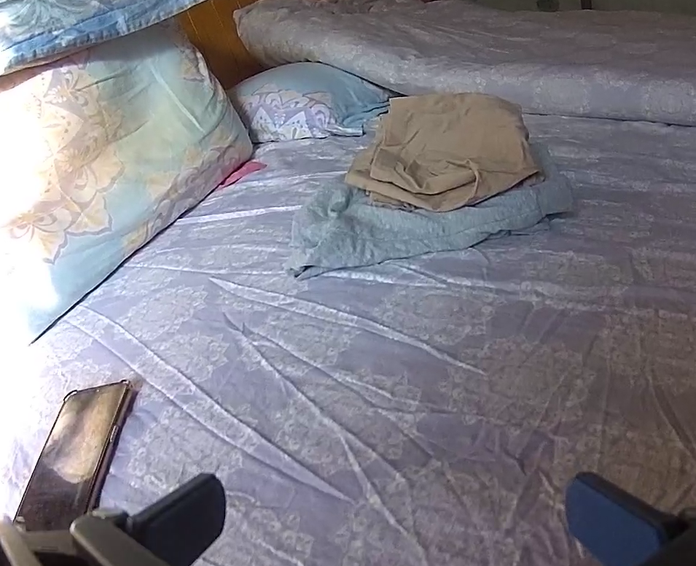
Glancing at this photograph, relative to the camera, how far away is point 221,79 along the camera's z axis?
4.036 feet

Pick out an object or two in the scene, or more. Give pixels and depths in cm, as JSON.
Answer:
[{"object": "dark phone", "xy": [73, 456], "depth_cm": 37.4}, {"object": "rolled duvet", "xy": [643, 63], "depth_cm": 84.1}, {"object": "crumpled light-blue garment", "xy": [426, 219], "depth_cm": 53.8}]

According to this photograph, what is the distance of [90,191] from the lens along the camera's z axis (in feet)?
2.174

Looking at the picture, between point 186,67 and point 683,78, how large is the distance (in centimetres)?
81.6

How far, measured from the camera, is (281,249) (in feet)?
2.037

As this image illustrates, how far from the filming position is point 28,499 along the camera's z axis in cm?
34.4

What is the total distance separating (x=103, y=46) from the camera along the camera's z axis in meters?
0.688

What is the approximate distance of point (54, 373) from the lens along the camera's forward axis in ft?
1.674

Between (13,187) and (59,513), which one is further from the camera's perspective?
(13,187)

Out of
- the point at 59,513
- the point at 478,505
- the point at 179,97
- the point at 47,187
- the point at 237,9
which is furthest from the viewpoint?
the point at 237,9

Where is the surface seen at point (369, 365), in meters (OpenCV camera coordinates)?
(0.016, 0.062, 0.409)

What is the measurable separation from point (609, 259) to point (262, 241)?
1.283 feet

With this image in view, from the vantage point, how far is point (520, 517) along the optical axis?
262 millimetres

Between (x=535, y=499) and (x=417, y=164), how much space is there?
399 millimetres

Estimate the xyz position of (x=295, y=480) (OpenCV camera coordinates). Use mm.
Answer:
(-34, 122, 323)

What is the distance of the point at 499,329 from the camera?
412 mm

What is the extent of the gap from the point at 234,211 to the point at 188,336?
0.976 feet

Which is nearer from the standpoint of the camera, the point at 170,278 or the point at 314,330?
the point at 314,330
